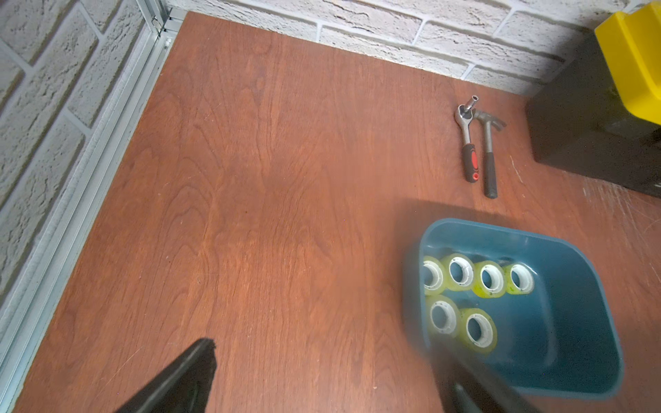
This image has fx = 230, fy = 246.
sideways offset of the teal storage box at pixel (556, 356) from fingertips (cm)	right by 31
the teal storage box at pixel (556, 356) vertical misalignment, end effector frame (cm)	down by 21
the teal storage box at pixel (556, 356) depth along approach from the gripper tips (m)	0.13
